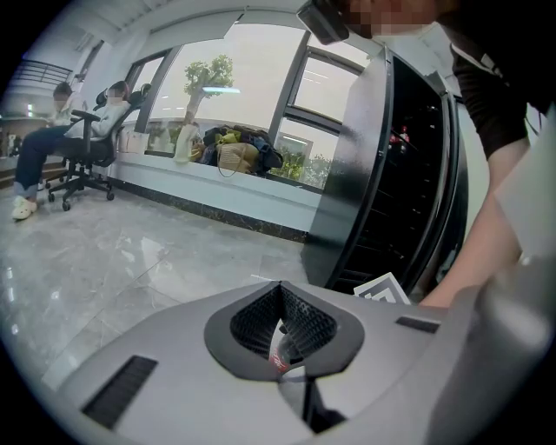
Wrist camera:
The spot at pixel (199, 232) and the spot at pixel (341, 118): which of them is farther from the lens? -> I'd go with the spot at pixel (341, 118).
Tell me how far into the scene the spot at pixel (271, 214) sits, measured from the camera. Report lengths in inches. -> The spot at pixel (271, 214) sits about 35.4 in away.
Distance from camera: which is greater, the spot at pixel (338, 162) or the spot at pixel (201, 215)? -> The spot at pixel (201, 215) is deeper.
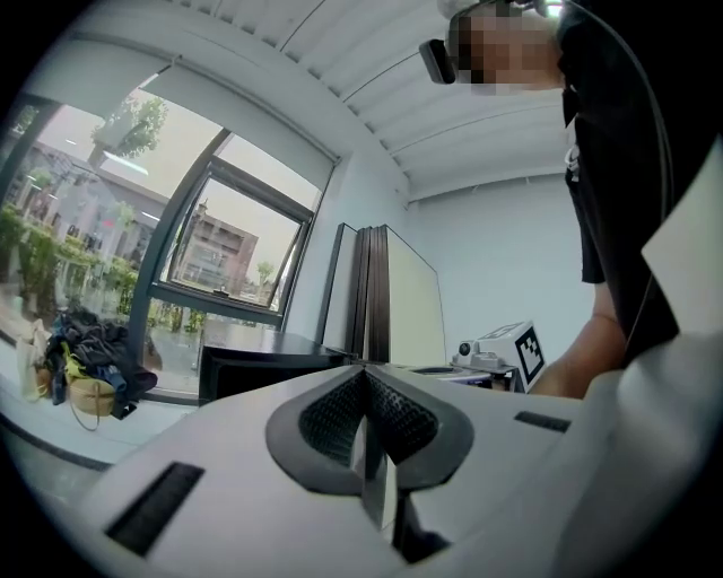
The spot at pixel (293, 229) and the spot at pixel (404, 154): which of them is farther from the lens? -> I'd go with the spot at pixel (404, 154).
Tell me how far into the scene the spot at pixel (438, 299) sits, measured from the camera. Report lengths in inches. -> The spot at pixel (438, 299) sits about 57.8 in away.
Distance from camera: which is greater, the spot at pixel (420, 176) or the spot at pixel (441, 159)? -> The spot at pixel (420, 176) is deeper.
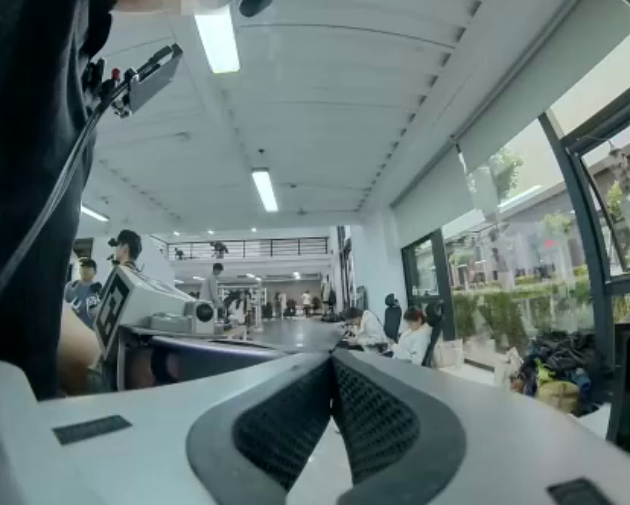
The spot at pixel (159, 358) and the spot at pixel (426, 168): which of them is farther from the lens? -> I'd go with the spot at pixel (426, 168).
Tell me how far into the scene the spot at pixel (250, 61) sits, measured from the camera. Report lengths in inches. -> The spot at pixel (250, 61) sits about 52.3 in away.
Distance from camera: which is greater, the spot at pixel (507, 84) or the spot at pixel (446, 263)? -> The spot at pixel (446, 263) is deeper.
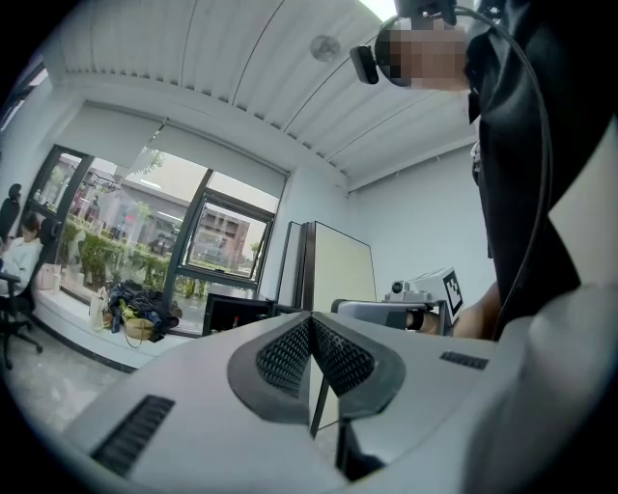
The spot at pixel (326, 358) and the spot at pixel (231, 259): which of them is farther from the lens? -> I'd go with the spot at pixel (231, 259).
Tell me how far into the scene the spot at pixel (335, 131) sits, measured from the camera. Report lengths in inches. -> The spot at pixel (335, 131) sits about 58.1 in away.
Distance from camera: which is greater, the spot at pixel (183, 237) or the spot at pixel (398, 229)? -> The spot at pixel (398, 229) is deeper.
